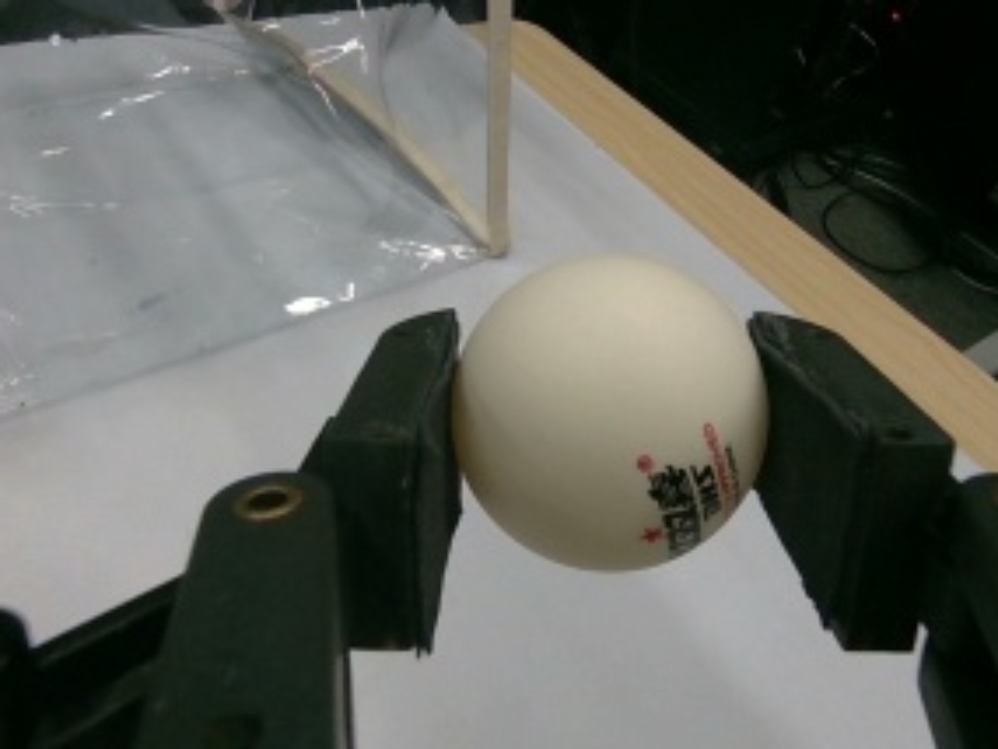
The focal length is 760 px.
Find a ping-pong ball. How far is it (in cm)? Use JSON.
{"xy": [611, 397], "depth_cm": 8.1}
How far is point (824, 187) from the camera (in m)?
1.727
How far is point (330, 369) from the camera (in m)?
0.311
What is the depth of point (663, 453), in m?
0.081
